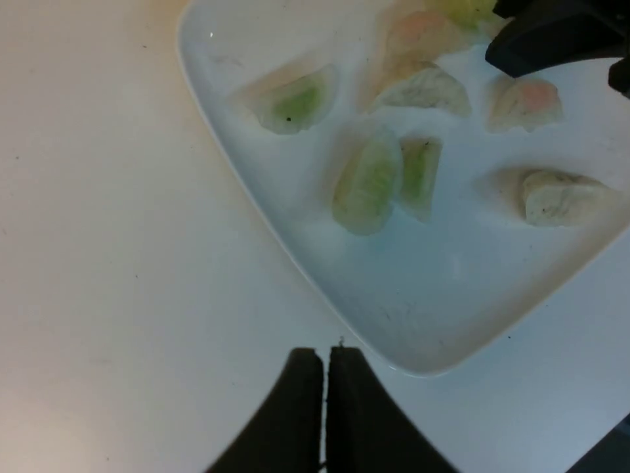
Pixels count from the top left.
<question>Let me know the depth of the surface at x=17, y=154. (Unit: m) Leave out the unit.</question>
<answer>0.28</answer>
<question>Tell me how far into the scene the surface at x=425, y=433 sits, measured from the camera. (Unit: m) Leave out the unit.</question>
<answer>0.31</answer>
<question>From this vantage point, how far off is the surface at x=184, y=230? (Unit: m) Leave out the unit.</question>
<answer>0.29</answer>
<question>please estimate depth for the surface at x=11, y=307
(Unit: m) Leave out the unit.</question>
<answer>0.27</answer>
